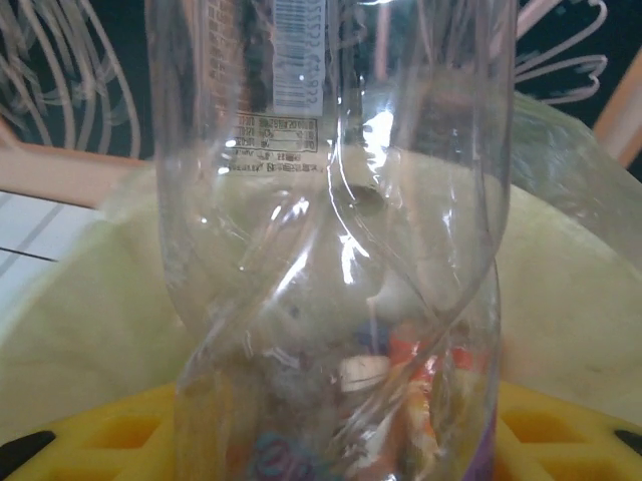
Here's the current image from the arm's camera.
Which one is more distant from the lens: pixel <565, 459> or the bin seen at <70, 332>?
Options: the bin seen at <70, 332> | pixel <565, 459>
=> the bin seen at <70, 332>
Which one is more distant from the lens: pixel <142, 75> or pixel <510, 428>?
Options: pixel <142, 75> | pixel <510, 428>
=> pixel <142, 75>
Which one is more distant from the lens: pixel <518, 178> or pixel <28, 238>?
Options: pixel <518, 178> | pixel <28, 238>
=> pixel <28, 238>
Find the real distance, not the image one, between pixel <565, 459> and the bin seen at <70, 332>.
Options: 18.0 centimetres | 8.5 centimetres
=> 18.0 centimetres
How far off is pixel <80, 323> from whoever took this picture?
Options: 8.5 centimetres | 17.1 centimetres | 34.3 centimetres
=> 17.1 centimetres
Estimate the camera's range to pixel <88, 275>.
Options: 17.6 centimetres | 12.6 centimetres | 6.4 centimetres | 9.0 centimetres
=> 17.6 centimetres
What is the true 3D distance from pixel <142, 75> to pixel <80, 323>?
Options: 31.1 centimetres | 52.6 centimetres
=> 31.1 centimetres
